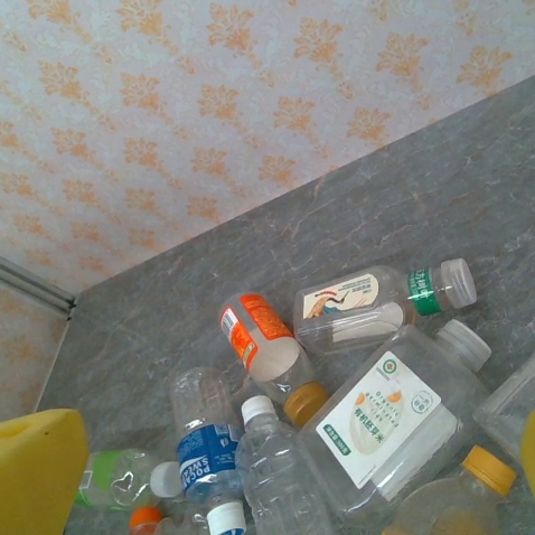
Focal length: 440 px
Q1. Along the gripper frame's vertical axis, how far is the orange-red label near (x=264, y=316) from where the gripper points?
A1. down: 17.2 cm

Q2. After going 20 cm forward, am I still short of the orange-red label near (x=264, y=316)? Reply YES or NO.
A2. YES

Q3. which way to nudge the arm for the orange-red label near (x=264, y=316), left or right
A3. left

